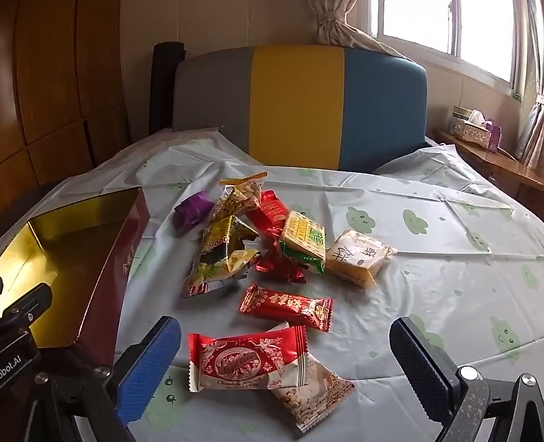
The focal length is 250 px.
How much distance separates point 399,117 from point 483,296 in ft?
2.824

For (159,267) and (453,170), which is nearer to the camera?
(159,267)

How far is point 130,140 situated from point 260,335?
5.317ft

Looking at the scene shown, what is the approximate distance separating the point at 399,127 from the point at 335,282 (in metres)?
0.888

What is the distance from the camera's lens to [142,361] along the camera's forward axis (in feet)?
0.229

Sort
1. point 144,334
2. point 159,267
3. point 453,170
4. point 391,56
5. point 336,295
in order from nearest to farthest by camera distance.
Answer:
1. point 144,334
2. point 336,295
3. point 159,267
4. point 453,170
5. point 391,56

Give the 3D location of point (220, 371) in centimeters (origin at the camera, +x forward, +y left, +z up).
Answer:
(15.1, 3.7, -10.4)

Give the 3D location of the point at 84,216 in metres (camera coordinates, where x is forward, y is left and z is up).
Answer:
(0.339, 0.317, 0.015)

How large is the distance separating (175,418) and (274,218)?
10.03 inches

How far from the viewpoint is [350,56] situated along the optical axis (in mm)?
821

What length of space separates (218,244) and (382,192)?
320mm

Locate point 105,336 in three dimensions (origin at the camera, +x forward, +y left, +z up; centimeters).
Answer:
(16.4, 14.6, -9.4)

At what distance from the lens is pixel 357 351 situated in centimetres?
18.1

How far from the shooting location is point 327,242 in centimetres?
30.8

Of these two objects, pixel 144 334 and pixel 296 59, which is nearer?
pixel 144 334

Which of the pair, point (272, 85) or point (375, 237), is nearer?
point (375, 237)

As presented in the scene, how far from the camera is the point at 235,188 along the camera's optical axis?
1.120ft

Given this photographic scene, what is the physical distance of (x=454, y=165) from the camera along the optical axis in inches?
26.39

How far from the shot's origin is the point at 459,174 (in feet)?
2.040

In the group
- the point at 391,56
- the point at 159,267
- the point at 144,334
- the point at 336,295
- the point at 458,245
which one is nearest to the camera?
the point at 144,334

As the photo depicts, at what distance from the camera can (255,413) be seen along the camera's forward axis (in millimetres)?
139

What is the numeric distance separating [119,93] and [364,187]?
1507 millimetres

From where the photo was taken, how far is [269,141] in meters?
0.990
